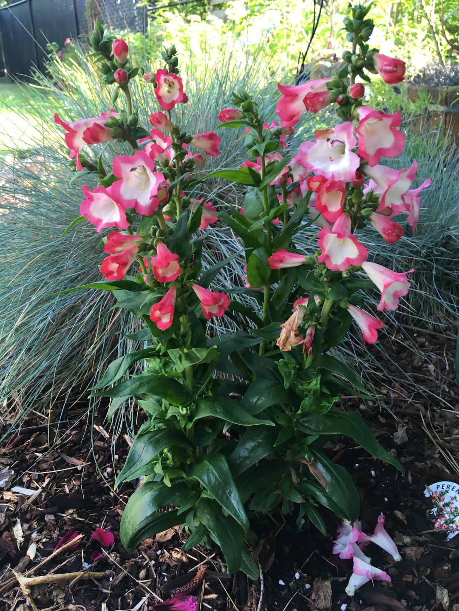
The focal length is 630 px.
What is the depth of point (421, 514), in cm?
72.7
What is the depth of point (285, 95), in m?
0.494
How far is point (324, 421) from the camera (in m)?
0.564
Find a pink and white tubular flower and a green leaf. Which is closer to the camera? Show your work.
Pink and white tubular flower: at (330, 154), depth ~ 47.3 cm
Green leaf: at (348, 430), depth ~ 55.1 cm
Comparison: 47.3 < 55.1
Closer: pink and white tubular flower
